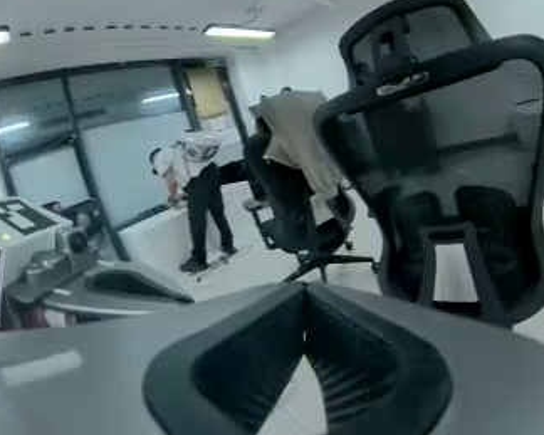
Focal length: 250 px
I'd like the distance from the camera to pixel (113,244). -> Depth: 303.5 cm.
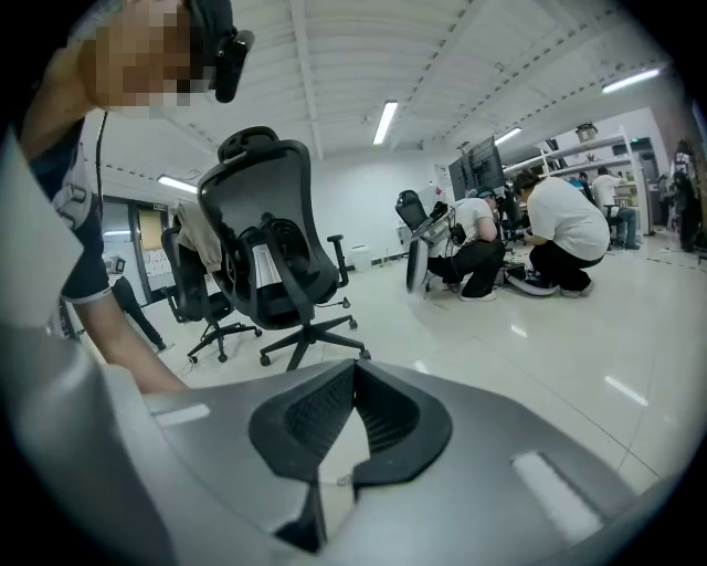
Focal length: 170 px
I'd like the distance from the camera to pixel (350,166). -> Depth: 346.7 cm.
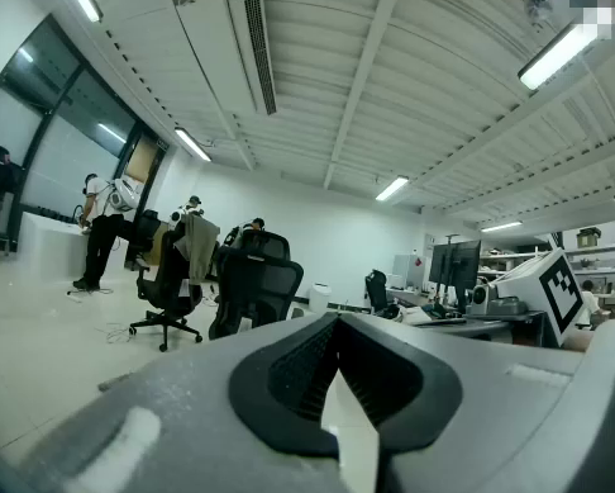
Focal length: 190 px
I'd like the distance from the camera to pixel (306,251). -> Depth: 427.4 cm.
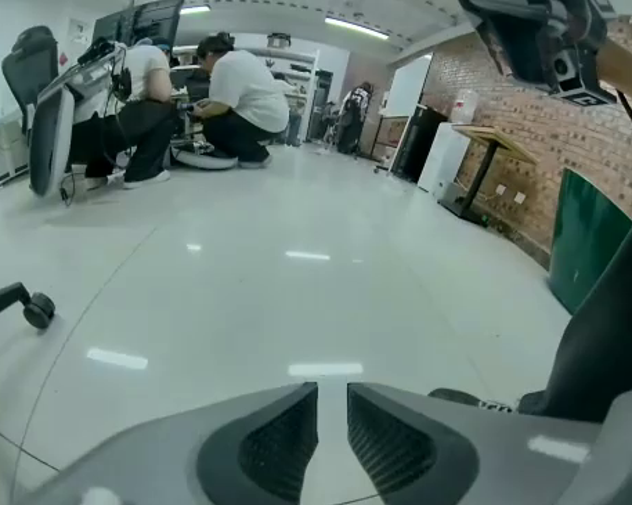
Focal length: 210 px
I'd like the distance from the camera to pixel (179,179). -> Depth: 105.1 cm.
